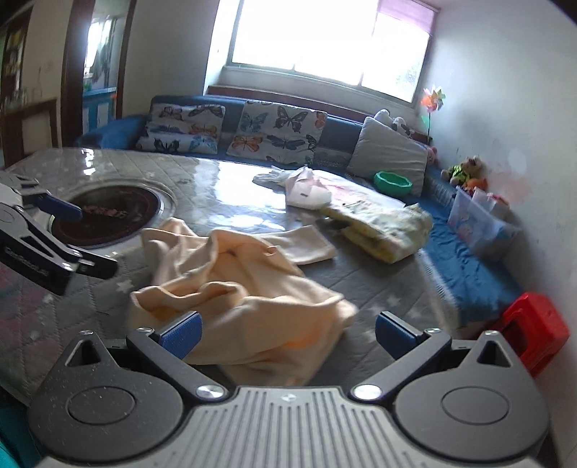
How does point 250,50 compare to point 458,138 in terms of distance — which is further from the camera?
point 250,50

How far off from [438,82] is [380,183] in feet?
5.07

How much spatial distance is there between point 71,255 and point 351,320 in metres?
0.30

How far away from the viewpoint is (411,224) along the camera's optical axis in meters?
0.51

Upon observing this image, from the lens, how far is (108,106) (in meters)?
2.69

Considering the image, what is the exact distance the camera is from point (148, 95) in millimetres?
1783

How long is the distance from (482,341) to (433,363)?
20 millimetres

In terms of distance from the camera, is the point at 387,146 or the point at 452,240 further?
the point at 387,146

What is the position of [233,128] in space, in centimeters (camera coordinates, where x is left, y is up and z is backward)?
(40.9, 90.2, -184.4)

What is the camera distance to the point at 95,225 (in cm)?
38.3

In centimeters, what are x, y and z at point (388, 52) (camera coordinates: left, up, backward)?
(-108.5, 211.6, -216.9)

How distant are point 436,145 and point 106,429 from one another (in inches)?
104.11

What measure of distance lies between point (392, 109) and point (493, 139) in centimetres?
132.2

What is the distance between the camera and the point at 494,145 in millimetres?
1333

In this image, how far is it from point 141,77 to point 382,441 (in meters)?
2.56

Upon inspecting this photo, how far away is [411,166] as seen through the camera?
1.82 m

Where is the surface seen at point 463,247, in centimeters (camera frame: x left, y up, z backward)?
(-96.5, 0.8, -125.3)

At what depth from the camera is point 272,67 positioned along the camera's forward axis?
2316 mm

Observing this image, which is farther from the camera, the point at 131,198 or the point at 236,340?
the point at 131,198

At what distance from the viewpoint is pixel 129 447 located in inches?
1.29

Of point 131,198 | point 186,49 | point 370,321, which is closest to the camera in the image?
point 370,321

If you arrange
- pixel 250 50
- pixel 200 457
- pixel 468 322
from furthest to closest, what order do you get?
pixel 250 50, pixel 468 322, pixel 200 457

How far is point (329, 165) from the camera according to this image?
194.2 cm
